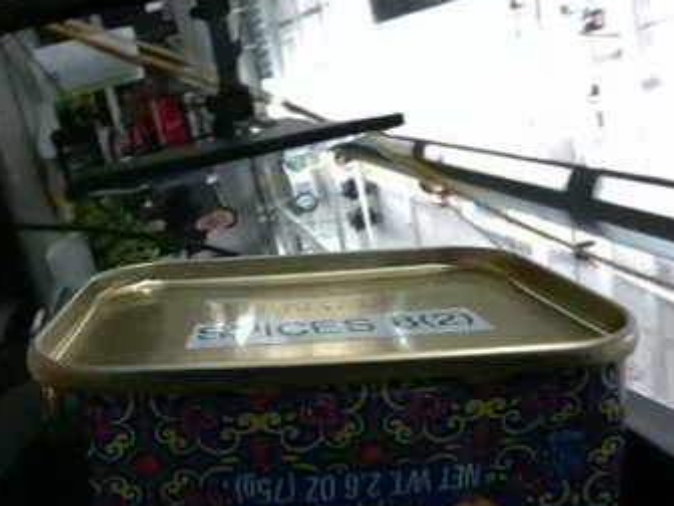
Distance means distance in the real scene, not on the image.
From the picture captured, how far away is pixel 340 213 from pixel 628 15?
309.5 centimetres

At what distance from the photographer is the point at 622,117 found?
2.845 m

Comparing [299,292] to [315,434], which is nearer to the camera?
[315,434]

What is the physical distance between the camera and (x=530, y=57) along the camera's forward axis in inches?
122.80

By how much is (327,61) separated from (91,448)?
5.188 meters

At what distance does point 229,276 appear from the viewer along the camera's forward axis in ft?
0.331

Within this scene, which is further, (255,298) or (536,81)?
(536,81)

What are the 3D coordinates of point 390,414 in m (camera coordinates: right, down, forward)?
(0.005, 0.016, 0.067)

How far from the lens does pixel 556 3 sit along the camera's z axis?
2.931 metres

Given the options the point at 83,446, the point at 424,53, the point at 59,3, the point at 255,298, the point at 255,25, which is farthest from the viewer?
the point at 255,25

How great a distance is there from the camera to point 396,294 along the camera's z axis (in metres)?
0.093

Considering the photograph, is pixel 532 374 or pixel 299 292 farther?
pixel 299 292

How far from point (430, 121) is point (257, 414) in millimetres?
4104

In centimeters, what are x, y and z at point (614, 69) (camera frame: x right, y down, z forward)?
(113.1, -75.6, 282.6)

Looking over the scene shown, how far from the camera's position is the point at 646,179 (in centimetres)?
182.0

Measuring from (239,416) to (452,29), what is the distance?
12.409 ft

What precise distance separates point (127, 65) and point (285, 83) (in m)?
4.709

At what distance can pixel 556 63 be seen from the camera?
3.013 meters

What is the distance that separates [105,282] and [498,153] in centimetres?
257.0

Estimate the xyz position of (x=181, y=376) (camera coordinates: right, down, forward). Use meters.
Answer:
(-0.015, 0.012, 0.063)

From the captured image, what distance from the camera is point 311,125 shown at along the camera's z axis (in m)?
0.852

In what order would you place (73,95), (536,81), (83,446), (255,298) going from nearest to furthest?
(83,446), (255,298), (73,95), (536,81)

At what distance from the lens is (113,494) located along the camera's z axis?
0.208ft
